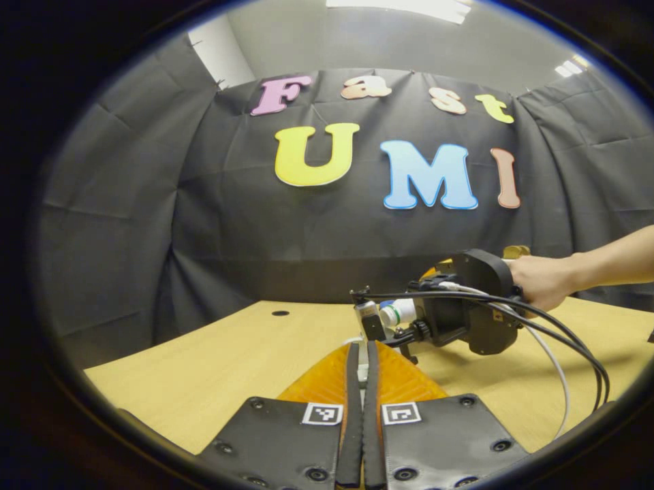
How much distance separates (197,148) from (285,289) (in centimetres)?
84.1

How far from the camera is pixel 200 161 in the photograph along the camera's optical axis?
798 mm

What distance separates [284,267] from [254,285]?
161mm

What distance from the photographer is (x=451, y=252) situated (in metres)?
0.69

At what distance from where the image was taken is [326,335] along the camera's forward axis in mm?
479

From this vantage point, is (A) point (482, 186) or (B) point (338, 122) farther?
(B) point (338, 122)

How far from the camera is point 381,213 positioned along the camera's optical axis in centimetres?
73.1

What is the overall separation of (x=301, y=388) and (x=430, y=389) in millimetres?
59

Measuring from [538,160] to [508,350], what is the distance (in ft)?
3.46

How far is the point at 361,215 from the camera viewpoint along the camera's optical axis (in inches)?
29.07

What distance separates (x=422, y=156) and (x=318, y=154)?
0.40m

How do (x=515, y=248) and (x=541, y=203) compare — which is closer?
(x=515, y=248)

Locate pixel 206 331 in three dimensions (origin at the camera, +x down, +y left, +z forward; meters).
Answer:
(0.252, 0.335, 0.481)

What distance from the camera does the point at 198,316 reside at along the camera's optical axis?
2.653 ft

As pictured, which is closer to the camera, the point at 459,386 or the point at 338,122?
the point at 459,386

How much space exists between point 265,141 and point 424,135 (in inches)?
25.50

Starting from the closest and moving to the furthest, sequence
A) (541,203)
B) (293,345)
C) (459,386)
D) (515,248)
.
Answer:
1. (459,386)
2. (293,345)
3. (515,248)
4. (541,203)

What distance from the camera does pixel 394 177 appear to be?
72.6 centimetres

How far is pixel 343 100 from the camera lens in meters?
0.79

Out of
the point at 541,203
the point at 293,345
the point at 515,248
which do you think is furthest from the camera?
the point at 541,203

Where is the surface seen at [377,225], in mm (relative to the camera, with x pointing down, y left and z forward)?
(-75, -170, 732)

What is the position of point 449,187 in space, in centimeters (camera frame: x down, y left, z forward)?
(-24.6, -43.9, 69.4)

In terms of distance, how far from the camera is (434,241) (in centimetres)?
70.1
